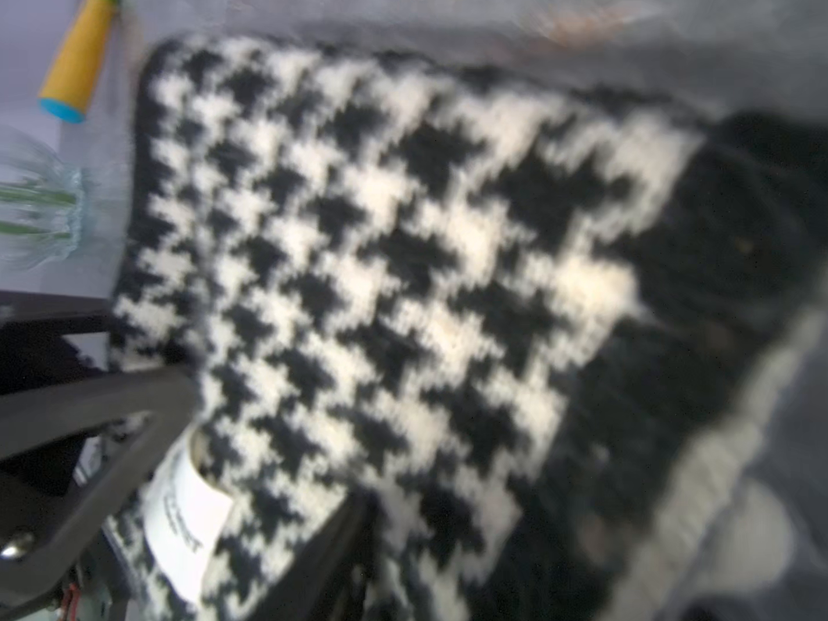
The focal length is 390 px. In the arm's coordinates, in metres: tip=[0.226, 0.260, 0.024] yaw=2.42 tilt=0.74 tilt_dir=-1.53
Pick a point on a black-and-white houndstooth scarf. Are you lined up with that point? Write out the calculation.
Black-and-white houndstooth scarf: pixel (479, 282)
Spot straight below the gripper: (475, 523)
Error right in the image ≈ 0.010 m
Error up in the image ≈ 0.053 m
Image right, in the arm's axes = (cos(yaw), sin(yaw)) = (cos(2.42), sin(2.42)) = (-0.751, 0.661)
Image up, in the arm's axes = (-sin(yaw), cos(yaw)) = (-0.661, -0.751)
Move = error right · image right + error up · image up = 0.010 · (-0.751, 0.661) + 0.053 · (-0.661, -0.751) = (-0.043, -0.033) m
Goal = tip + move = (0.226, 0.260) + (-0.043, -0.033) = (0.183, 0.227) m
Distance to move = √((-0.043)² + (-0.033)²) = 0.054 m
Lined up (within 0.02 m)? 0.054 ≥ 0.02, so no
